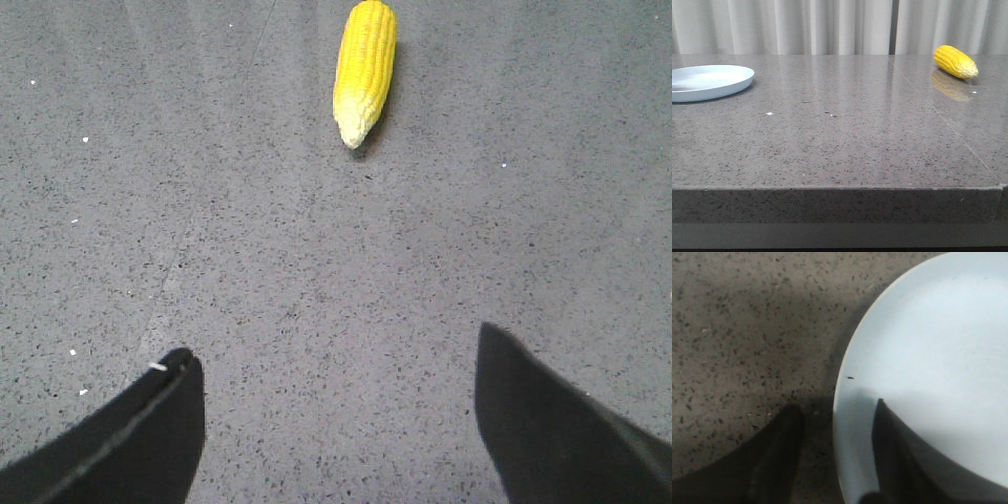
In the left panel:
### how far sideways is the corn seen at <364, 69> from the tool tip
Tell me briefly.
From here, 2.0 cm right.

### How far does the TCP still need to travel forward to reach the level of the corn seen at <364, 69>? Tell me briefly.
About 33.8 cm, forward only.

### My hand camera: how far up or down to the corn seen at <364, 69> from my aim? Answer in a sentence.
The corn seen at <364, 69> is 5.4 cm up.

